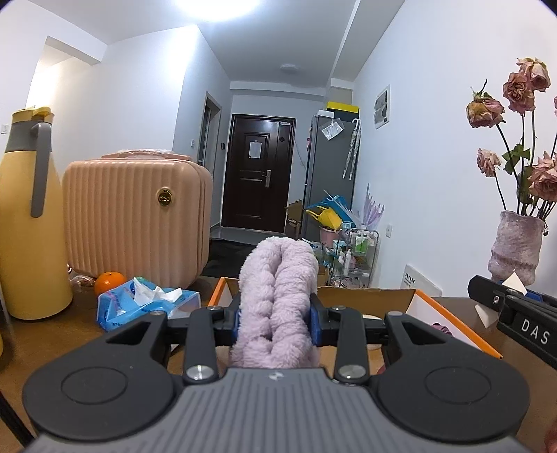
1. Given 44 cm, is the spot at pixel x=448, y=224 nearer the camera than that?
No
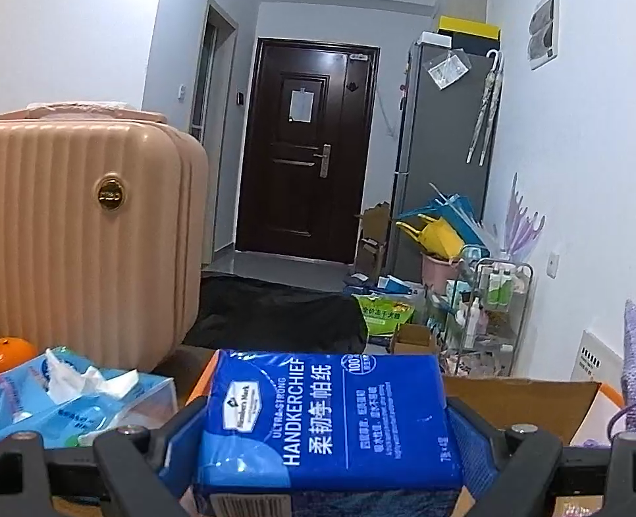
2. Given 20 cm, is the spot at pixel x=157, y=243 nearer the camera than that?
No
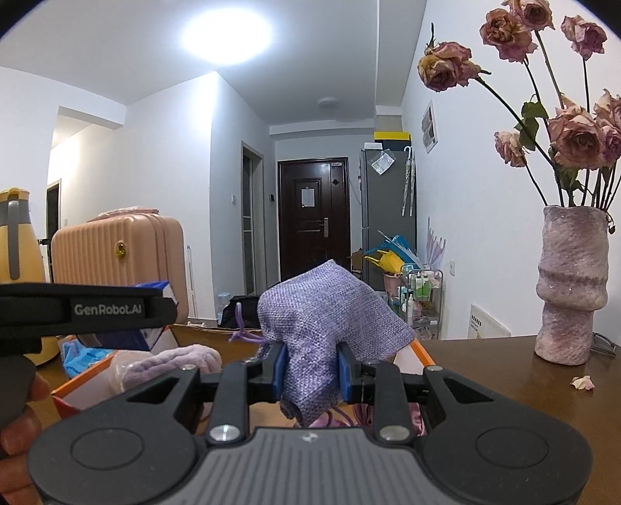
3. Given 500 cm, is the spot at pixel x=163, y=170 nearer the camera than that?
Yes
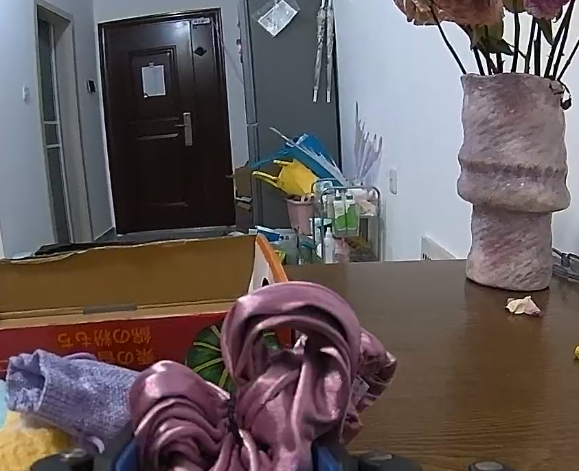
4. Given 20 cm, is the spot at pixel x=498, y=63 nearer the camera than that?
No
